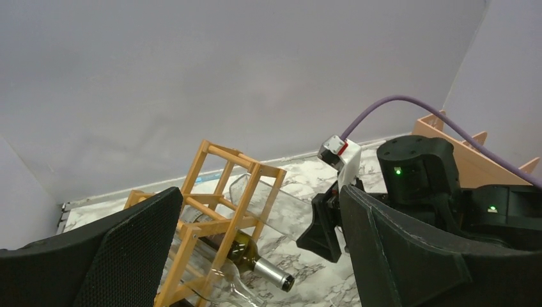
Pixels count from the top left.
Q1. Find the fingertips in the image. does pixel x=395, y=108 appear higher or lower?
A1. higher

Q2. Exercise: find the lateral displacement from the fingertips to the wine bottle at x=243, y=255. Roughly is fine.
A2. left 4 centimeters

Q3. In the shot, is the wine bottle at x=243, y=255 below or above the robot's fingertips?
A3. below

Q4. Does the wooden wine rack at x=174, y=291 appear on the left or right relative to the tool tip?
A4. left

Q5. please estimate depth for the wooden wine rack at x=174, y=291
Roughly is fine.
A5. about 38 centimeters

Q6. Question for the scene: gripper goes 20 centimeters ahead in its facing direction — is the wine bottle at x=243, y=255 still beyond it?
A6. no

